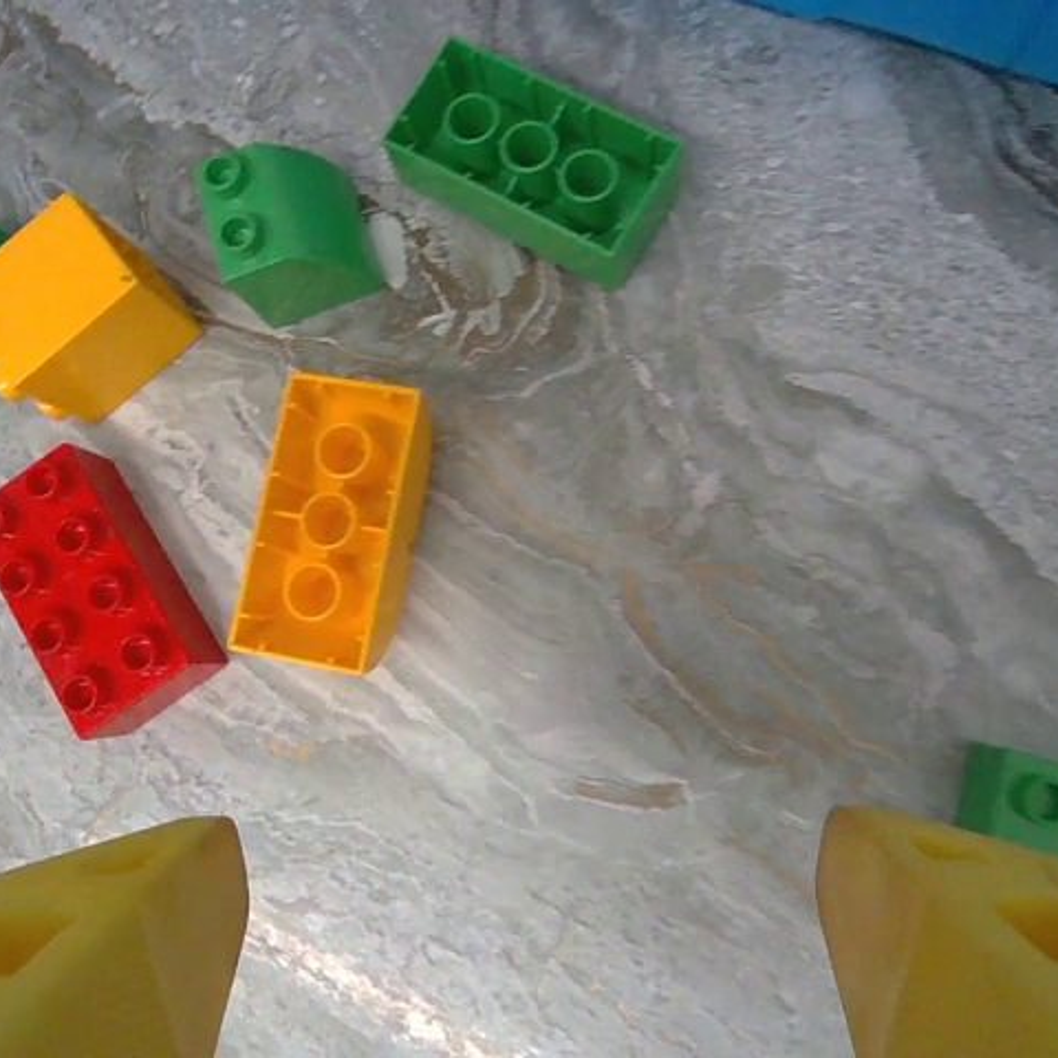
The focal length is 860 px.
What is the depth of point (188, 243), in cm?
23.0
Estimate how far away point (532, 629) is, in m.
0.202
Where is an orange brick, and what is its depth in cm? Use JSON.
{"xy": [333, 519], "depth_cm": 19.4}
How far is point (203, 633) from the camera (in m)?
0.207
